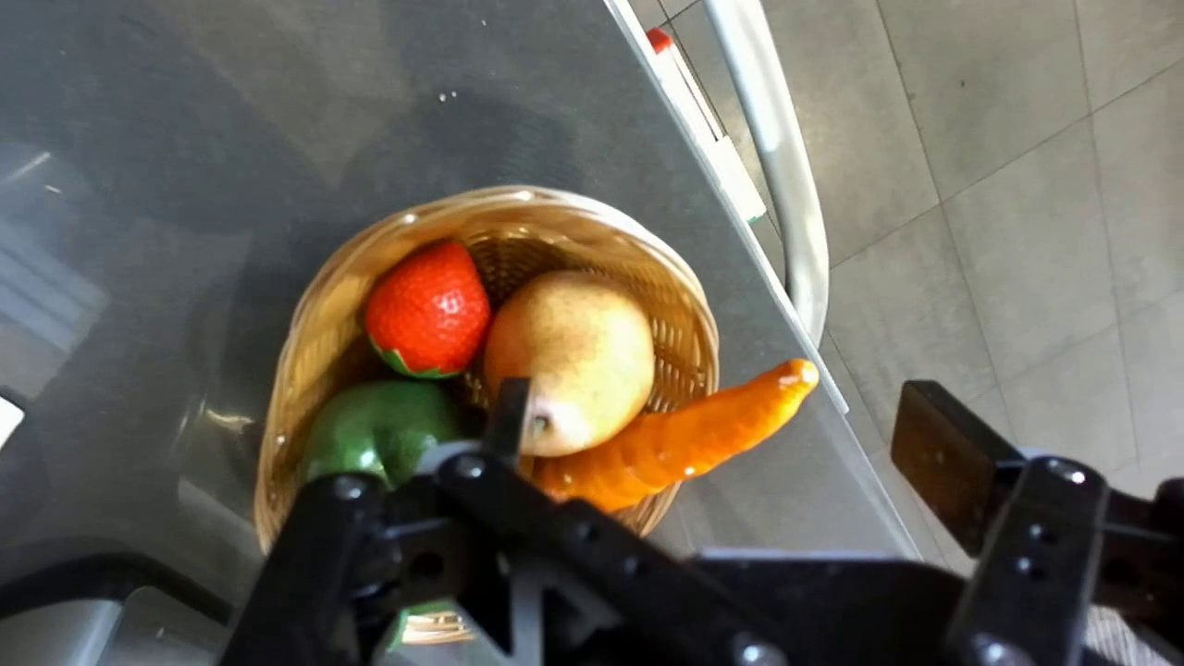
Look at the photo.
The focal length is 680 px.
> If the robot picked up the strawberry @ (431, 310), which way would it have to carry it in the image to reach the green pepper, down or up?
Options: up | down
down
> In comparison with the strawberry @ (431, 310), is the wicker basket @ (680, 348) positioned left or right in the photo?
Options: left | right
right
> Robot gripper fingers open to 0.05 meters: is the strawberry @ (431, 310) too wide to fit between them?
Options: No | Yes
No
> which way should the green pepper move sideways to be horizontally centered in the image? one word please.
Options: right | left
right
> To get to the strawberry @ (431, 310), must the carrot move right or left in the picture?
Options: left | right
left
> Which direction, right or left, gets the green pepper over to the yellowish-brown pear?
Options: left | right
right
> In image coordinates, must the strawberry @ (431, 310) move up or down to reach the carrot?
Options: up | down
down
